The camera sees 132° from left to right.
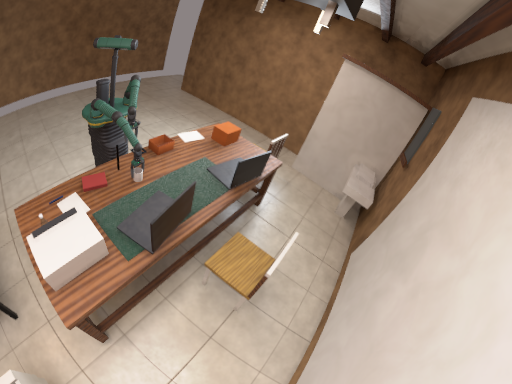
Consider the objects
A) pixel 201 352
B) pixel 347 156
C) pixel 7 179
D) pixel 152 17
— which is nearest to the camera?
pixel 201 352

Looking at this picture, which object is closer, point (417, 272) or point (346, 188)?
point (417, 272)

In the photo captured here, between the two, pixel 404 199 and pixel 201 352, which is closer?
pixel 201 352

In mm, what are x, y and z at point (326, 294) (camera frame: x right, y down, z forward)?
(848, 1233, 2390)

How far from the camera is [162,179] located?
1.846m

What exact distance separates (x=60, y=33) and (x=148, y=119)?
152.01 inches

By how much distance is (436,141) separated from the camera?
6.209ft

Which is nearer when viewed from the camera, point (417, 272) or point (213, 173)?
point (417, 272)

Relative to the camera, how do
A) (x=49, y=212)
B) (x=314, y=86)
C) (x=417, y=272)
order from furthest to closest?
1. (x=314, y=86)
2. (x=49, y=212)
3. (x=417, y=272)

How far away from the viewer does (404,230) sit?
61.33 inches

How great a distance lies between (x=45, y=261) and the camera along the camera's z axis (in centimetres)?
80.1

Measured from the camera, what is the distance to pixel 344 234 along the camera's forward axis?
131.04 inches

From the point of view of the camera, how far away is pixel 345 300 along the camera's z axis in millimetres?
1783

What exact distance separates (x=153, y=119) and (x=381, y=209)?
4.370 meters

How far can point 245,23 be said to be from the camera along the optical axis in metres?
3.954

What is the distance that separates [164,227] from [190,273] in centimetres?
97.7

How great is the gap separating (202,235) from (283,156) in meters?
2.675

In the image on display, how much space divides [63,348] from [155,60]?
320.16 inches

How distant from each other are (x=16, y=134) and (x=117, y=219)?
3.837 metres

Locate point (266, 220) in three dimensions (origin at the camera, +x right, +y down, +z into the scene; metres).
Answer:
(0.143, 0.388, 3.009)

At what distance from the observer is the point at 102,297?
977 millimetres

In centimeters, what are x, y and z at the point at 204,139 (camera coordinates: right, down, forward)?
(-61.8, -63.0, 256.9)

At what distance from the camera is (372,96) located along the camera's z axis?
9.736ft
